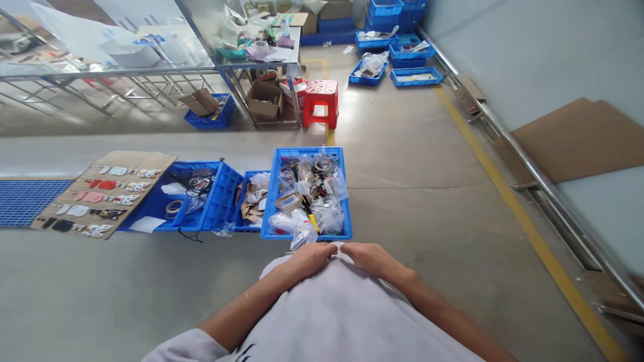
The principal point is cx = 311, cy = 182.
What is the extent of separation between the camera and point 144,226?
101.1cm

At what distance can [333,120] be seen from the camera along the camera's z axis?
5.576 ft

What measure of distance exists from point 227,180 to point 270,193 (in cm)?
57.5

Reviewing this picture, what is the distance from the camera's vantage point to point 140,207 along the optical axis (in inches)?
41.22

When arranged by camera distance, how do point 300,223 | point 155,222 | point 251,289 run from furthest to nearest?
point 155,222, point 300,223, point 251,289

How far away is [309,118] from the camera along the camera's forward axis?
174.4 centimetres

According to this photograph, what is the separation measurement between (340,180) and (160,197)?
4.038 ft

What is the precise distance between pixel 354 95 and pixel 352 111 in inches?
17.97

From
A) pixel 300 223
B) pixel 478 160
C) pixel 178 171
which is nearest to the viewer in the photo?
pixel 300 223

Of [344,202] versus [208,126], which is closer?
[344,202]

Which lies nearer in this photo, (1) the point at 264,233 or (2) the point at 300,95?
(1) the point at 264,233

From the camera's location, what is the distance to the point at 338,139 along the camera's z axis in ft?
5.726

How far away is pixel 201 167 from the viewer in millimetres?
1218

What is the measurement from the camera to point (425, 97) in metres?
1.929

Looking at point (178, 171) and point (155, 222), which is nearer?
point (155, 222)

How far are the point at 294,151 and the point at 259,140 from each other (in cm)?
120.4

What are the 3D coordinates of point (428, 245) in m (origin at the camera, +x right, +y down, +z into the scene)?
(0.922, 0.662, 1.242)

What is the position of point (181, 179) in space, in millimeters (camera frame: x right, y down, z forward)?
(-981, -27, 1179)

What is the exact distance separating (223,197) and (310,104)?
1.385 m

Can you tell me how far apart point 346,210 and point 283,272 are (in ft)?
1.533

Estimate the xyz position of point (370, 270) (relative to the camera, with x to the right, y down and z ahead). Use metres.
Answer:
(0.124, 0.251, 0.336)

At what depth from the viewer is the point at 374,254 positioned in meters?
0.344

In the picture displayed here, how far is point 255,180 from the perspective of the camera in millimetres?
1379
